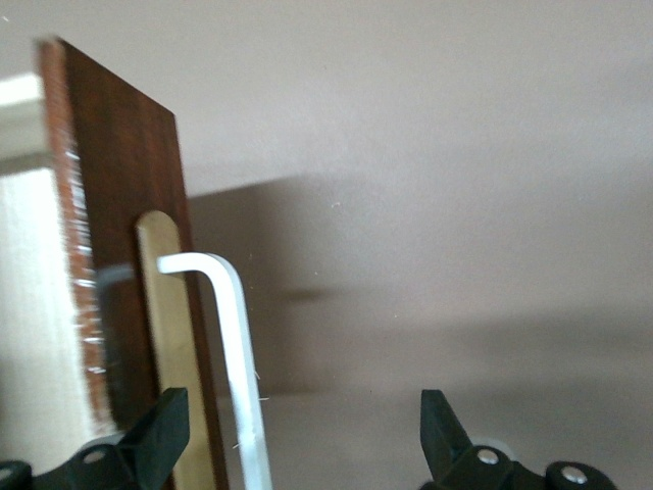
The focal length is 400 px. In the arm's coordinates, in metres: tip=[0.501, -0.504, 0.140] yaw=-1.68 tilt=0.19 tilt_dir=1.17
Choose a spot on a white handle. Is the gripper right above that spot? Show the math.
White handle: pixel (240, 379)
Going straight down, the gripper lands at: (350, 321)
Offset right in the picture: about -0.023 m
Offset up in the picture: about 0.012 m (measured parallel to the ground, though from here the point appears below the landing spot)
Picture right, in the arm's axes = (cos(yaw), sin(yaw)) = (cos(-1.68), sin(-1.68)) = (-0.109, -0.994)
Picture up, in the arm's axes = (-sin(yaw), cos(yaw)) = (0.994, -0.109)
Move = offset right * picture right + offset up * picture up = -0.023 * (-0.109, -0.994) + 0.012 * (0.994, -0.109) = (0.014, 0.022) m
Goal = tip + move = (0.501, -0.504) + (0.014, 0.022) = (0.515, -0.482) m
Length of the move = sqrt(0.014^2 + 0.022^2) = 0.026 m
Lined up (within 0.02 m)? 0.026 >= 0.02, so no
